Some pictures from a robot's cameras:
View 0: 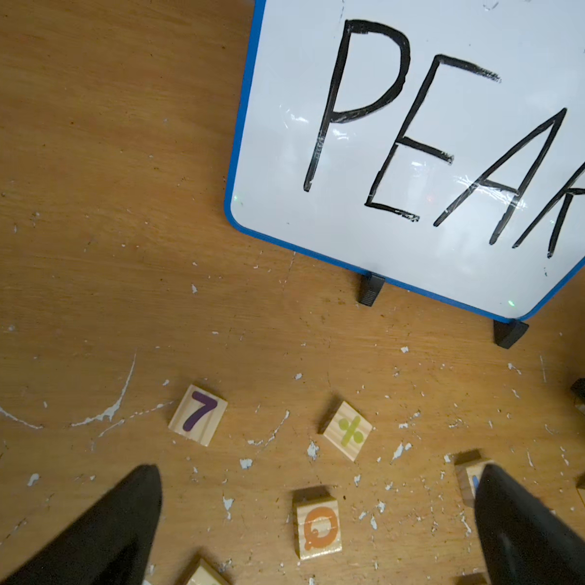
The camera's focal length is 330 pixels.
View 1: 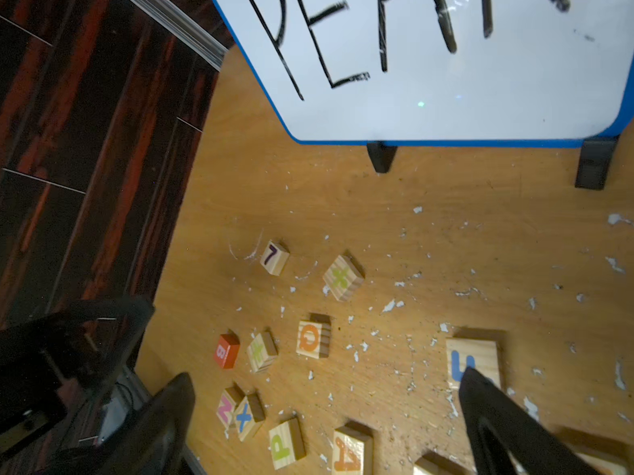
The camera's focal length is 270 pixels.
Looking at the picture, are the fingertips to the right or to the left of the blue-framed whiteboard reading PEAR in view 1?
Left
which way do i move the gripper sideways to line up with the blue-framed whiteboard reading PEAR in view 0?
Right
